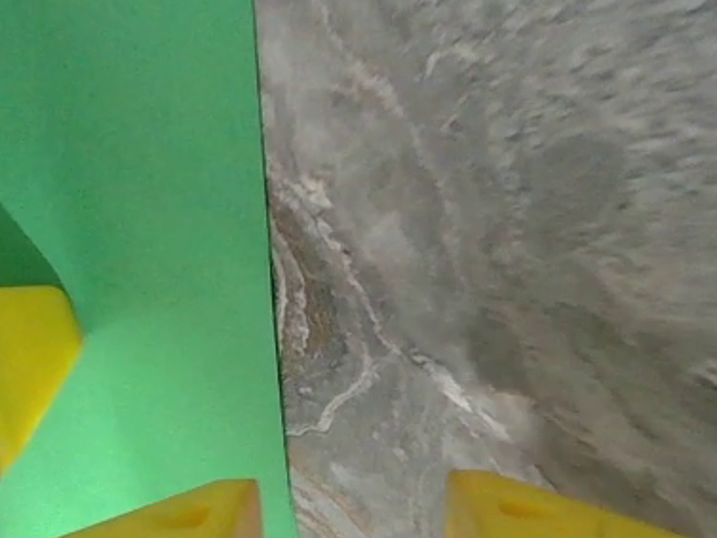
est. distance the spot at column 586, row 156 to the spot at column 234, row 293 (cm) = 6.7
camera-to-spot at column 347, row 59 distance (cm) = 9.8
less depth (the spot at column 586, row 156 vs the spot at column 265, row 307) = spot at column 586, row 156
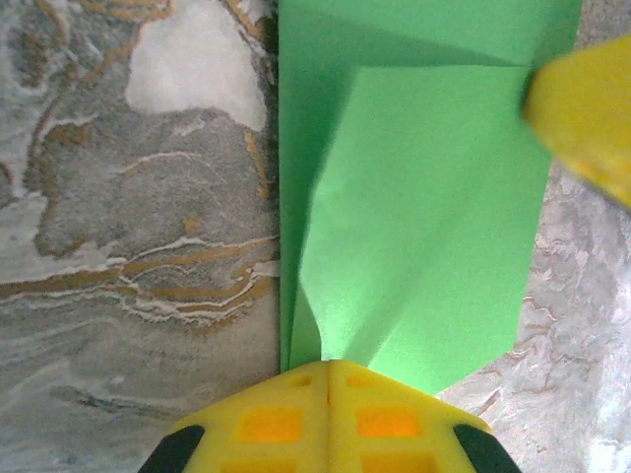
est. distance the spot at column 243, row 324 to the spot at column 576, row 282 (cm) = 15.2
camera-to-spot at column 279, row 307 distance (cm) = 8.0
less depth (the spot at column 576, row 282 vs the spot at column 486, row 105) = spot at column 486, row 105
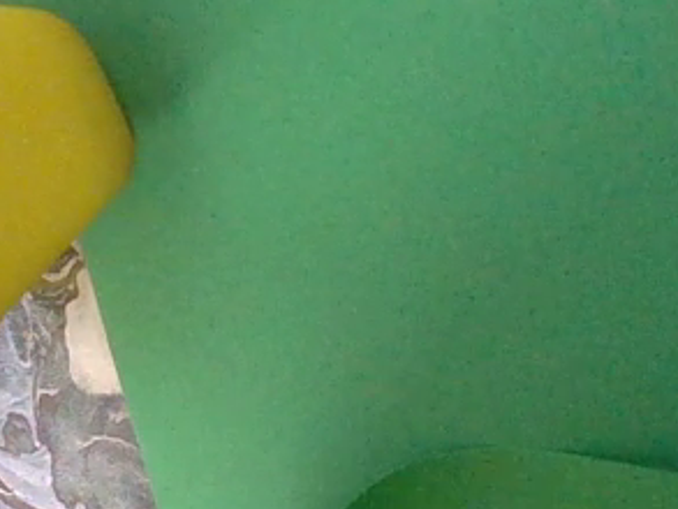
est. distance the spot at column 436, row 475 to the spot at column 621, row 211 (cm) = 2.8
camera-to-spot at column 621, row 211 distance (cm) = 6.0
